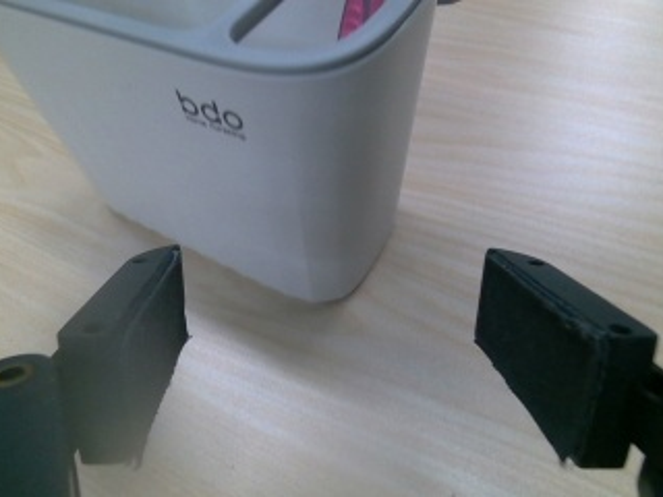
What is the depth value of pixel (332,73)?
about 94 millimeters
Determine whether pixel (504,361) is located at a distance greater than 200 millimeters from the camera. Answer yes or no.
no
Determine whether pixel (262,243) is positioned at a distance of less than 82 millimeters from the camera. Answer yes or no.
no
In terms of depth, which comes first from the camera: pixel (77,127) or pixel (117,189)?
pixel (77,127)
